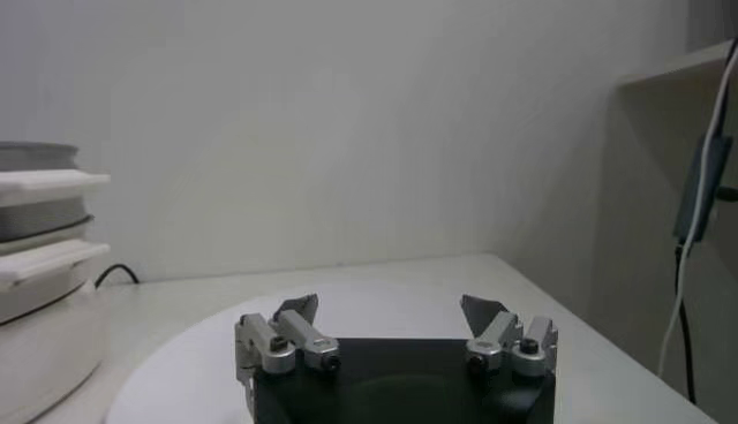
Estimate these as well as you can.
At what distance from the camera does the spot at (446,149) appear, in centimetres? 64.1 centimetres
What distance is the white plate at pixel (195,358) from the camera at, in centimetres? 35.0 centimetres
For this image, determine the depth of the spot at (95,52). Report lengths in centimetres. 60.1 centimetres
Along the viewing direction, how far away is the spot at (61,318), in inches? 12.6 inches
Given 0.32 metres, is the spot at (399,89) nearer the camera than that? Nope
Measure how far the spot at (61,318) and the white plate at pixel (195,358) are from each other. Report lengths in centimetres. 11.4 centimetres
